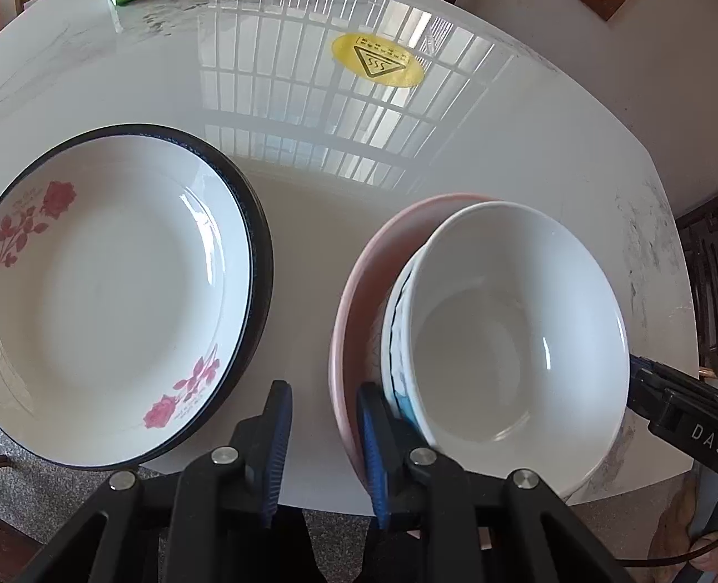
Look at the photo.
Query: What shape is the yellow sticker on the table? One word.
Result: Oval
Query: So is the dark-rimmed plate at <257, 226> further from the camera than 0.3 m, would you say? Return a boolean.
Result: False
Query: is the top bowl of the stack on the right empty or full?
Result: The top bowl is empty.
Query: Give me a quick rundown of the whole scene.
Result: A glossy white marble-look table holds a flower-patterned white dish with a dark rim on the left and a stack of bowls on the right. A yellow sticker is on the tabletop near the back, and black gripper jaws reach in from the bottom. Another black device pokes in from the right edge.
